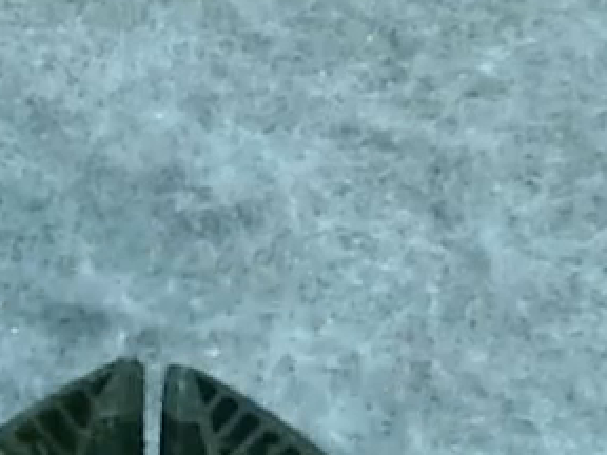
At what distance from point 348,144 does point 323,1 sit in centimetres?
2.2

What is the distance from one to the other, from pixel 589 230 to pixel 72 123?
0.08 metres

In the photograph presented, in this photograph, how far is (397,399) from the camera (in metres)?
0.14

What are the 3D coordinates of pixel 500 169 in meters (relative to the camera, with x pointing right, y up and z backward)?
(0.028, 0.008, -0.141)

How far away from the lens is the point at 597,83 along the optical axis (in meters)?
0.14

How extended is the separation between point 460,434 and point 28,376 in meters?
0.06

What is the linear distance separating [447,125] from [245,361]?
0.04 meters

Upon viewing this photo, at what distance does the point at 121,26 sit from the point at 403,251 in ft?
0.17

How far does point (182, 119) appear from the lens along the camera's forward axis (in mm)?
139

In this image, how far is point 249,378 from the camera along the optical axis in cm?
13.4

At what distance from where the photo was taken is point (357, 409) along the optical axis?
135 millimetres

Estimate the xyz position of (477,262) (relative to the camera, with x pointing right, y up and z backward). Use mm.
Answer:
(25, -5, -139)

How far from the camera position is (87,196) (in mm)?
136

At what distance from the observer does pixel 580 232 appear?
0.14 m

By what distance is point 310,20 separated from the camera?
0.14 m

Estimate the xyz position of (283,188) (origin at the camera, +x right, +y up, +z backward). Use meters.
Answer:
(-0.003, 0.006, -0.139)

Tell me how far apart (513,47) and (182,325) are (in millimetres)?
63

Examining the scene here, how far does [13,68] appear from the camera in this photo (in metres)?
0.14
